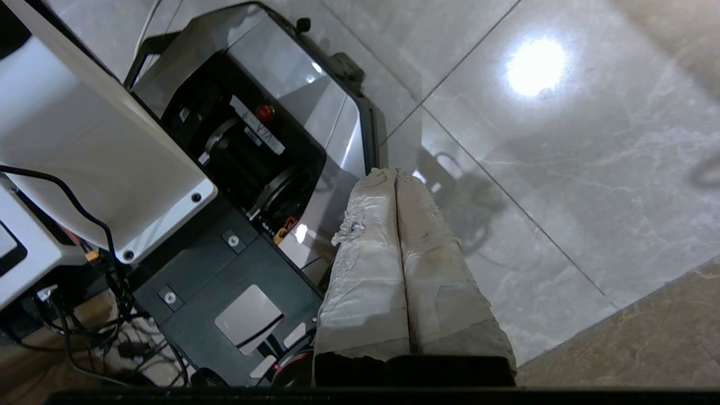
Q: What's the camera's distance to the spot at pixel 652,314?
A: The spot at pixel 652,314 sits about 64.9cm away.
Q: Between the spot at pixel 449,211 and the spot at pixel 243,336, what's the distance?
A: The distance is about 51.8cm.
Q: Is the spot at pixel 449,211 less than 200cm out from the lens?
A: yes
Q: Give me the direct distance from the spot at pixel 241,225 to the spot at pixel 652,314.
A: They're about 72.6cm apart.
Q: Compare the depth of the spot at pixel 241,225 and the spot at pixel 260,162; which is closer to the camera?
A: That's the spot at pixel 241,225.
